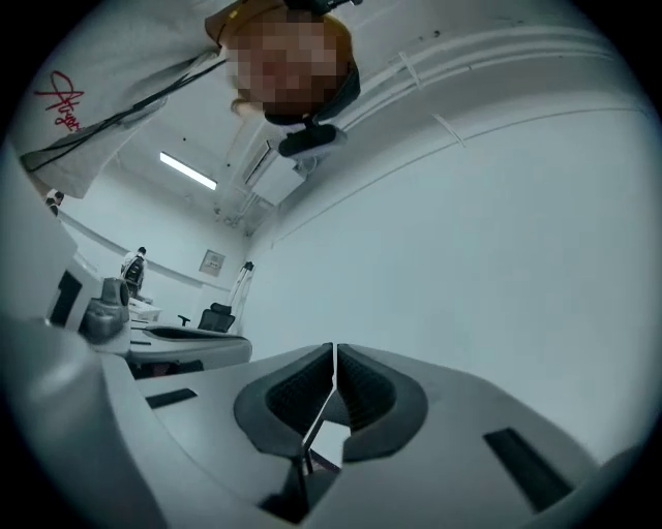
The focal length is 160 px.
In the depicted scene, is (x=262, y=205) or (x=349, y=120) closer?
(x=349, y=120)

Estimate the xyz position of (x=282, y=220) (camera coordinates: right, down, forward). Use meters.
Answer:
(-0.749, -0.642, 2.205)

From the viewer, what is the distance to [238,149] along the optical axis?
1651 mm

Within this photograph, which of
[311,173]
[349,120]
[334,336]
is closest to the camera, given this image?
[334,336]

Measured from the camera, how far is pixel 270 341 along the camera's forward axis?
140.2 cm

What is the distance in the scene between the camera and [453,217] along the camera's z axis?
0.679 m

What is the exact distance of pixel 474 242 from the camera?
1.893 ft

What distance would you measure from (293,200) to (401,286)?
79.22 inches

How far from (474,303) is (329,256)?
38.60 inches

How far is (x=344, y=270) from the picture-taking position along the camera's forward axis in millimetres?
1075

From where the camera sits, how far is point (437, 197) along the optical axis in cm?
77.2

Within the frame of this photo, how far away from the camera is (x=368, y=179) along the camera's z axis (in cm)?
121.9

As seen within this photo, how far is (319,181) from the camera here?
182.6cm

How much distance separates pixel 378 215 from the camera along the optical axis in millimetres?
1038

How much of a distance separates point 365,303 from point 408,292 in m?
0.250

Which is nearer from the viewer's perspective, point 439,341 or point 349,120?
point 439,341

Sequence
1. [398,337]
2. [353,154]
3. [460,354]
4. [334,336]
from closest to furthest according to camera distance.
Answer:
[460,354], [398,337], [334,336], [353,154]

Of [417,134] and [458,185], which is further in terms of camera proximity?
[417,134]

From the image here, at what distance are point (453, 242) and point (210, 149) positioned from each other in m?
2.902

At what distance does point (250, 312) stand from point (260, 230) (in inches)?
65.31

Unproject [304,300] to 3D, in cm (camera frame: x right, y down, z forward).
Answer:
(-24.0, 30.1, 126.3)

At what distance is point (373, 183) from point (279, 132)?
147.7 centimetres

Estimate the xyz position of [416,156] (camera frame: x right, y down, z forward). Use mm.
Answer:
(612, -797, 943)
